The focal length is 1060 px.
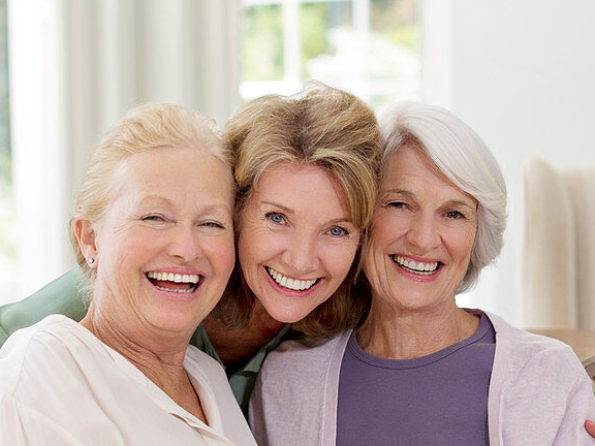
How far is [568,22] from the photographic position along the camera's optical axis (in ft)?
12.5

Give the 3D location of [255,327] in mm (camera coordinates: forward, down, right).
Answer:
(1870, 185, -73)

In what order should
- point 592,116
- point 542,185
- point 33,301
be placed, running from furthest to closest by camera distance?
point 592,116 > point 542,185 > point 33,301

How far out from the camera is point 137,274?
147cm

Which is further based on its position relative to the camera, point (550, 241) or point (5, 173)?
point (5, 173)

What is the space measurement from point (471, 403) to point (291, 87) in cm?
286

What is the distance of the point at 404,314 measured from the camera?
1.76 meters

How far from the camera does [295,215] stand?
62.8 inches

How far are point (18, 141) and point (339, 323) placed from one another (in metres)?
2.50

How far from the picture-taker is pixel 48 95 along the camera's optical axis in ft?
13.4

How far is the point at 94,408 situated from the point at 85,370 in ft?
0.18

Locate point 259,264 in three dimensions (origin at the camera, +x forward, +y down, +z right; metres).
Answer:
(1.62, 0.06, -0.06)

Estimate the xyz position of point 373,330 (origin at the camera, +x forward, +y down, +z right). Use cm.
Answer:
(182, 19, 13)

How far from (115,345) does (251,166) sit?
1.08ft

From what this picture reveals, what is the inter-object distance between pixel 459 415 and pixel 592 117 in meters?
2.40

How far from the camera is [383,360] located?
1.76m

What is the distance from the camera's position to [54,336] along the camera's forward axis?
1.39 m

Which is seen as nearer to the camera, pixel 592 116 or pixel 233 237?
pixel 233 237

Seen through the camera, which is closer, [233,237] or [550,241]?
[233,237]

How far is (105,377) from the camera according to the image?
54.8 inches

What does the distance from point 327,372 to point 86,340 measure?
491 mm

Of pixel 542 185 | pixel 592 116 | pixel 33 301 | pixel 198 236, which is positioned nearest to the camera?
pixel 198 236

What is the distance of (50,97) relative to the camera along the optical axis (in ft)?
13.4
